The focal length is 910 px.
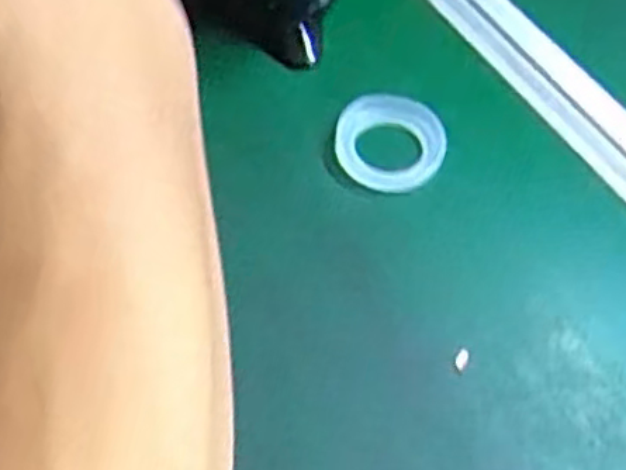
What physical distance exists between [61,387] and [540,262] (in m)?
0.35

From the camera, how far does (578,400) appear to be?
0.42 m

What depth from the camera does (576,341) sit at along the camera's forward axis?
1.432 feet

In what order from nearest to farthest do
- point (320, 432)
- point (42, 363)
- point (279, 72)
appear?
point (42, 363)
point (320, 432)
point (279, 72)

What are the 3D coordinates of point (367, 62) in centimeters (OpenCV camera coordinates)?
(3.1, -9.8, 51.9)

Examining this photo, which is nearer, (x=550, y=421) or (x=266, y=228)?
(x=550, y=421)

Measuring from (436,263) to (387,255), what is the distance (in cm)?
2.5

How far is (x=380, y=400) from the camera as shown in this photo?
16.30 inches

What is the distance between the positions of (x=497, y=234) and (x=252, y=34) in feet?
0.62

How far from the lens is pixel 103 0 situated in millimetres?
171

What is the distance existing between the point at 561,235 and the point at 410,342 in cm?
10.6

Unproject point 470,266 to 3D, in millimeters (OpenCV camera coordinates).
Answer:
(79, 16, 454)

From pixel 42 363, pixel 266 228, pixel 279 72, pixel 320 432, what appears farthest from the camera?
pixel 279 72

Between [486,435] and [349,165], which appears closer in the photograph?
[486,435]

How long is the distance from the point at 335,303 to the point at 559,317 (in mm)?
110

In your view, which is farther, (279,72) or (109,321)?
(279,72)

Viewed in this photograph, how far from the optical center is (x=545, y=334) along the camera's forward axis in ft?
1.44

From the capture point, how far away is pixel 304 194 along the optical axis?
1.540 feet

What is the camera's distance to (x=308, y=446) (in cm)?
39.8

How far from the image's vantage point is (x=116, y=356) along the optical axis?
0.15 metres

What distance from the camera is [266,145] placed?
482 millimetres

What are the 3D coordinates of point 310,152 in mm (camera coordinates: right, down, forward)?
(-1, -44, 480)

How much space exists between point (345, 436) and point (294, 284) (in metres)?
0.08
